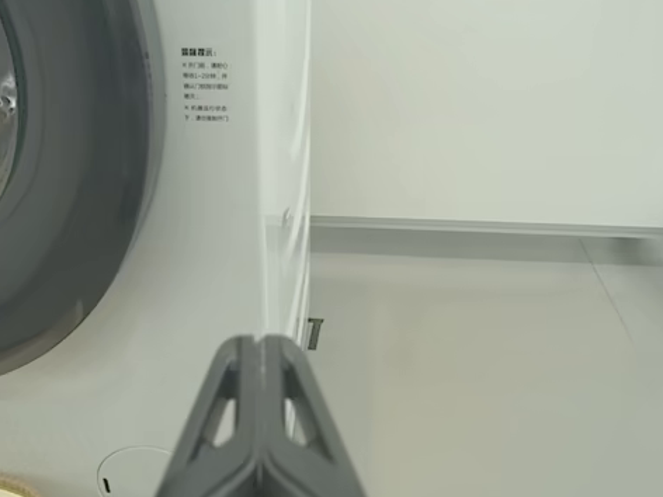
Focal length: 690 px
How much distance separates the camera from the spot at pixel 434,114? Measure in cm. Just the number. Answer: 111.2
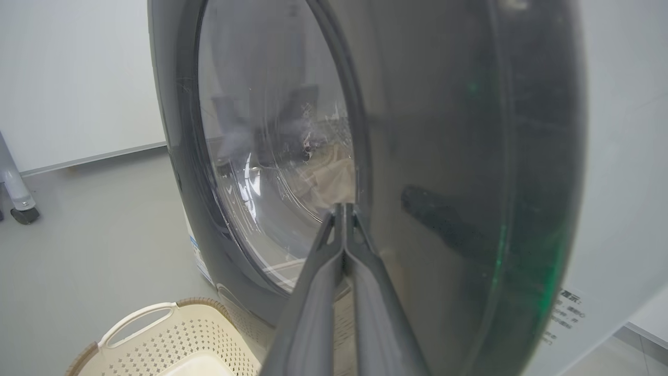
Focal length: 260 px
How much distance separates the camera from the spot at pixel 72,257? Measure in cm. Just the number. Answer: 63.3
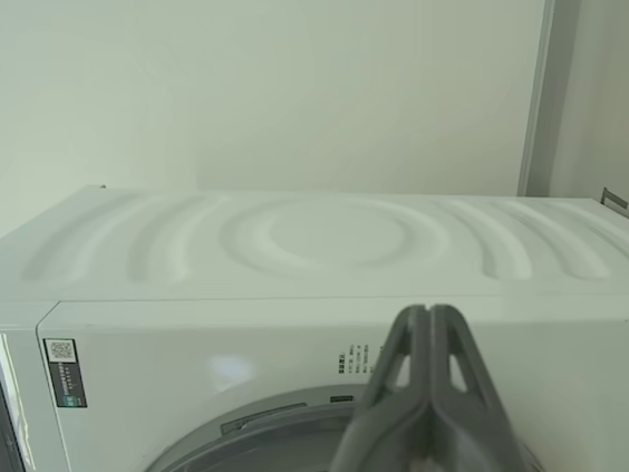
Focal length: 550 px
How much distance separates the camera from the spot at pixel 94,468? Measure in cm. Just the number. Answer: 51.8
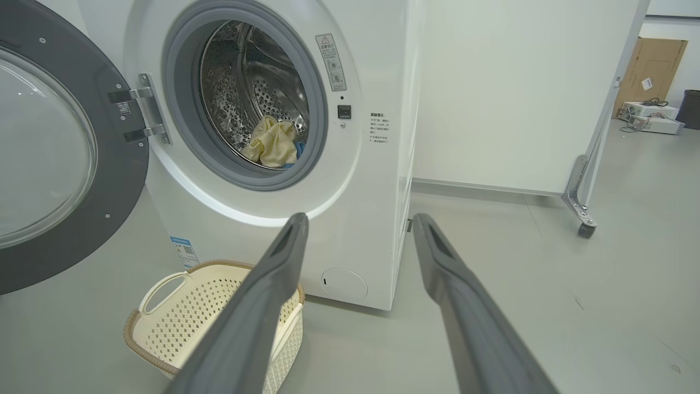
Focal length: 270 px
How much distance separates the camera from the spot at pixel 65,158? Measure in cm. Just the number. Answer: 41.5
